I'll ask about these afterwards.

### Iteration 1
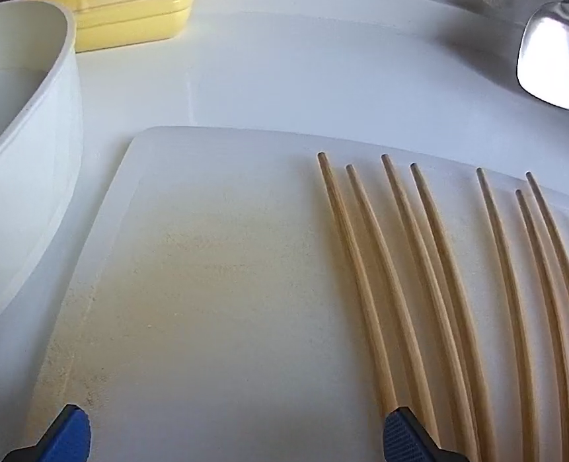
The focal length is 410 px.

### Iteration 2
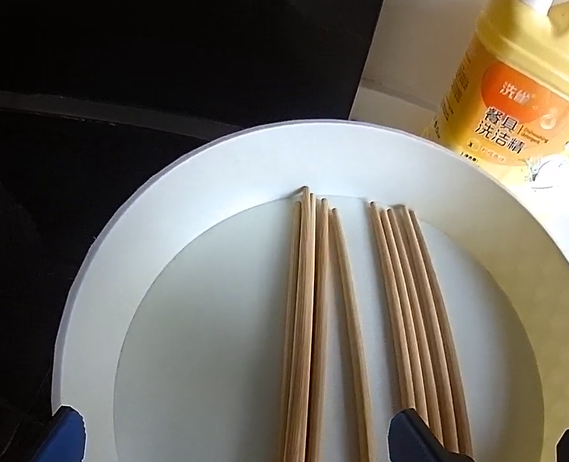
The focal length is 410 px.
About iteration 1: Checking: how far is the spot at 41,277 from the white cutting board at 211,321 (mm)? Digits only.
88

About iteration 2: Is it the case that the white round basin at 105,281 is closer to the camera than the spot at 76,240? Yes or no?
yes

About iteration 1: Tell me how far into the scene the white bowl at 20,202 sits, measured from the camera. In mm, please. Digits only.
130

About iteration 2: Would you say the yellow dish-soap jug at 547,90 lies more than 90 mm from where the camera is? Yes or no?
yes

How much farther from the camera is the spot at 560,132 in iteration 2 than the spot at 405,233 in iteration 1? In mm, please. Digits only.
54

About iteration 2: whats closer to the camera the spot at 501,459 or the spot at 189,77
spot at 501,459

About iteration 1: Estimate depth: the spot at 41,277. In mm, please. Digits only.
164

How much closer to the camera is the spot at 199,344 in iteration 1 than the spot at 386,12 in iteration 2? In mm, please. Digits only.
155

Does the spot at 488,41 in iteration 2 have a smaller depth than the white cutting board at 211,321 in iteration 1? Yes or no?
no

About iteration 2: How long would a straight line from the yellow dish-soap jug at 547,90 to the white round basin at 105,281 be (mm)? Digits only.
281

